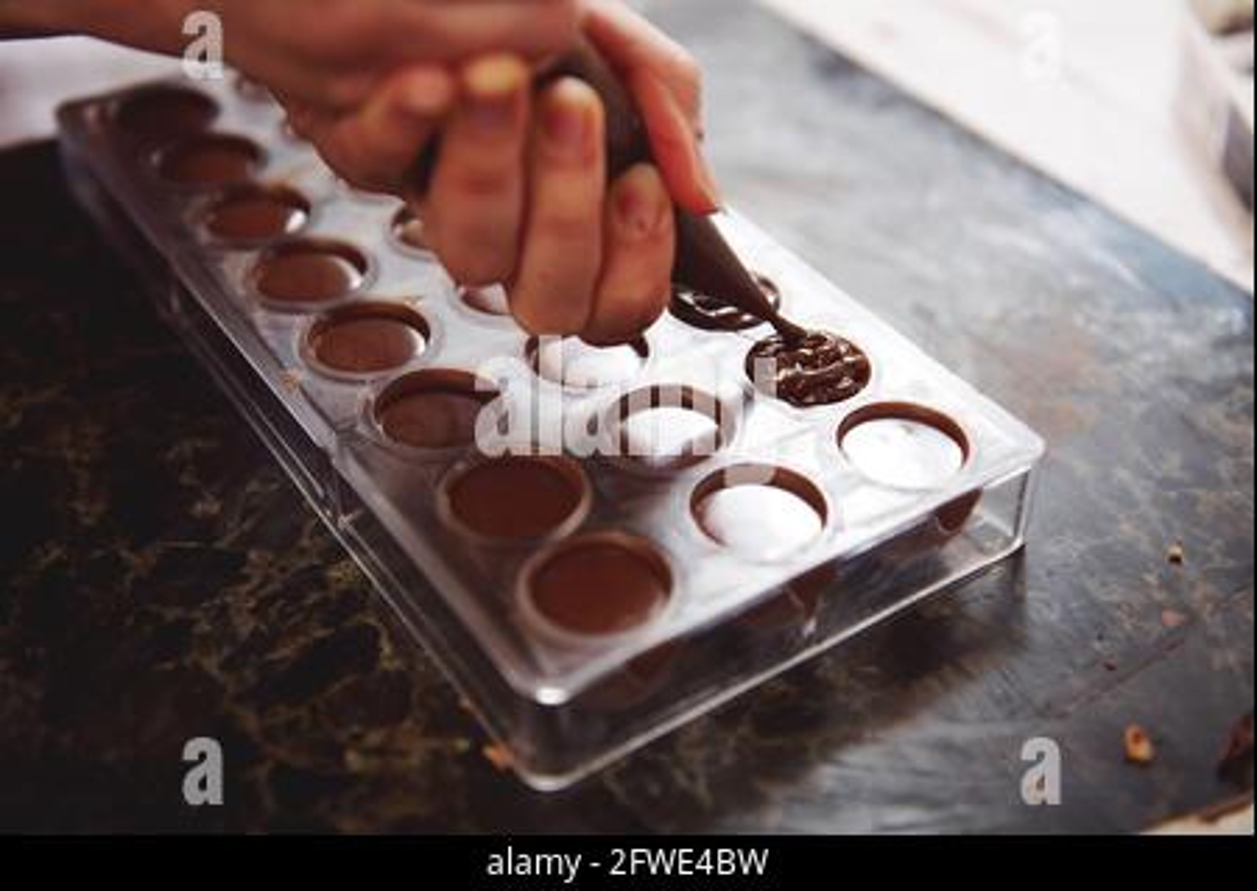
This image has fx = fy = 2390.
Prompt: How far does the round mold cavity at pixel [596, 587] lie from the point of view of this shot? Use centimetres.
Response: Approximately 45.7 cm

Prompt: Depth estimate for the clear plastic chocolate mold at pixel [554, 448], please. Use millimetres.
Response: Approximately 487 mm

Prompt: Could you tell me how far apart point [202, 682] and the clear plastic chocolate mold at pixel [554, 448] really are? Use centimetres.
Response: Approximately 8.5 cm

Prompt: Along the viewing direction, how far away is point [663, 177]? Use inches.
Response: Approximately 18.0 in

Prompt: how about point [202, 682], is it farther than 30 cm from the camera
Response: Yep

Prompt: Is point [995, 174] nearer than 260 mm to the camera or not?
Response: Nope

